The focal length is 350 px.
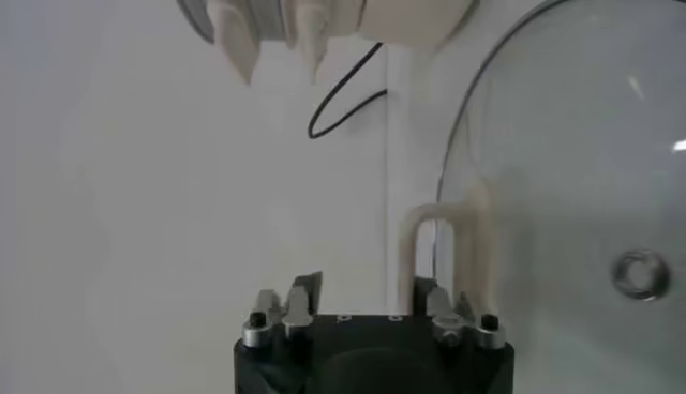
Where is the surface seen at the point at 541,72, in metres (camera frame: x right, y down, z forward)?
(0.118, -0.075, 0.209)

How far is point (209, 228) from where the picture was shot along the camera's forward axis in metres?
0.557

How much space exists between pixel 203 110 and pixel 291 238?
252 mm

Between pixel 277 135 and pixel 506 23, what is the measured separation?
41.1 cm

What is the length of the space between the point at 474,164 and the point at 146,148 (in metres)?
0.498

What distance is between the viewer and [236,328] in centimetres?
54.8

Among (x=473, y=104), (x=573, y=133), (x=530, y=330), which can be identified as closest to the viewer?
(x=573, y=133)

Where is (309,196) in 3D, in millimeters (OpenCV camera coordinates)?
(-59, -3, 585)

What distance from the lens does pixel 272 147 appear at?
0.583m

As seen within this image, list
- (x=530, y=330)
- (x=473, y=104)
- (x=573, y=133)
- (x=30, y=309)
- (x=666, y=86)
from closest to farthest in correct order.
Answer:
(x=666, y=86) → (x=573, y=133) → (x=530, y=330) → (x=473, y=104) → (x=30, y=309)

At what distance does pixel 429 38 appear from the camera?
0.999 feet

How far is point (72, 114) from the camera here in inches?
21.49

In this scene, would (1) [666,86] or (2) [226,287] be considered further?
(2) [226,287]

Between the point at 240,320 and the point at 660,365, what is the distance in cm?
51.4

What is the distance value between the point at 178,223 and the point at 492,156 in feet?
1.556

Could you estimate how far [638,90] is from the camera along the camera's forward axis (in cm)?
15.1

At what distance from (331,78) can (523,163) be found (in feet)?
1.448

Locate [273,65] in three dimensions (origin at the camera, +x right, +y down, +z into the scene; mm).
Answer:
(-120, -224, 594)

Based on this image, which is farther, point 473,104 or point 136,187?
point 136,187

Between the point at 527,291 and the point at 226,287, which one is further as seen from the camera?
the point at 226,287

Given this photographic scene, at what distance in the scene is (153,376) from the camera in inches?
20.72

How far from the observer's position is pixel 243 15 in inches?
9.79

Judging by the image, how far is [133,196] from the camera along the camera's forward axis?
54.6 cm
